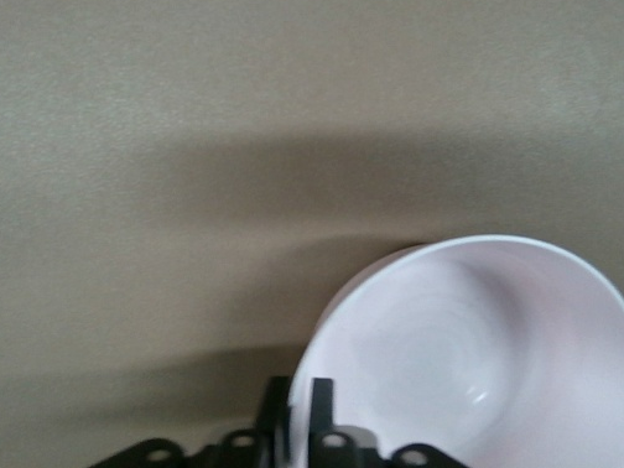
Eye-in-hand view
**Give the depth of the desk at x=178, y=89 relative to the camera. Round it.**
Maybe 6 inches.

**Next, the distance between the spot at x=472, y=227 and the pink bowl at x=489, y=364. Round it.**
Straight line: 2 inches.

